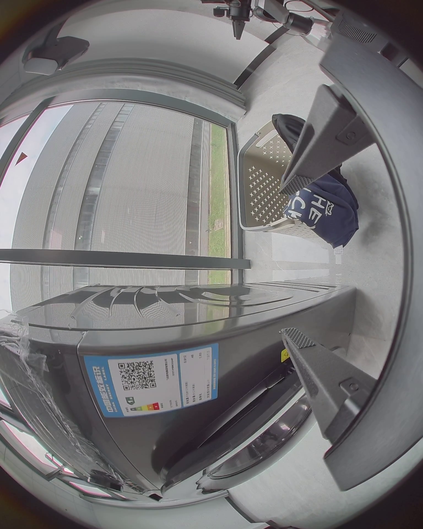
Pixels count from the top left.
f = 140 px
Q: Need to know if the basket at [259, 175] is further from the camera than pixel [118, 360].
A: Yes.
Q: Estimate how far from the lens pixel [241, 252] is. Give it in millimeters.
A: 1037 millimeters.
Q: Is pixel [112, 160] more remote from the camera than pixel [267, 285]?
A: Yes.
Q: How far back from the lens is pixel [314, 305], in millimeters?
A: 207 millimeters.
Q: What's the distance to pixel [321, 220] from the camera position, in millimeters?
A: 286 millimeters.
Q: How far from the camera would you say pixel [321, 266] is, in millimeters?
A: 534 millimeters.
